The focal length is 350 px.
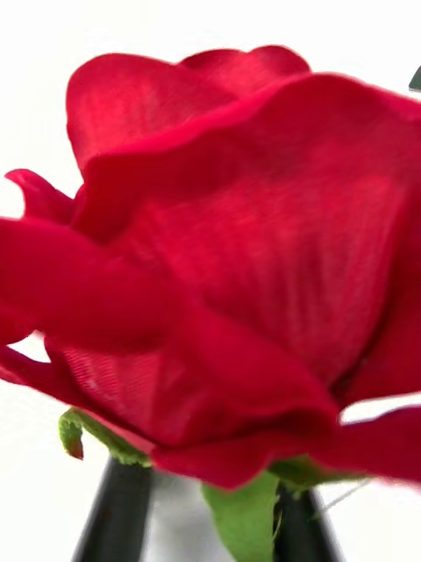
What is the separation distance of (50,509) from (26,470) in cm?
1.4

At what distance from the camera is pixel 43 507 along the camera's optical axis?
105 mm

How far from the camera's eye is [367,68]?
10.0 centimetres

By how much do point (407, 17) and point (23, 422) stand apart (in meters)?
0.17

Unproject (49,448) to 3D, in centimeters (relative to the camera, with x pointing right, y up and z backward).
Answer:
(-4.8, -5.1, -10.3)

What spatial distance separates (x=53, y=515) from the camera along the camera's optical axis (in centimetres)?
10.5

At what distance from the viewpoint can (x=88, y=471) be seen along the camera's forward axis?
10.3 cm

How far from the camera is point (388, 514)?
4.17 inches

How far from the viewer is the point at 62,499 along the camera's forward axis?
0.343 feet

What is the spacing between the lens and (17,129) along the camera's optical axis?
0.10 meters

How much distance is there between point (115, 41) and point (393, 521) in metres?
0.17

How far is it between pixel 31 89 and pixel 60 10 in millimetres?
24

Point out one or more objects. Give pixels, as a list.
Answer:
- deep red rose (228, 264)

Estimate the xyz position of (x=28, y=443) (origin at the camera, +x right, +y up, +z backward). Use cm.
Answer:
(-5.5, -4.9, -10.4)

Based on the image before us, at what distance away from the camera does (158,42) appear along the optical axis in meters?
0.10
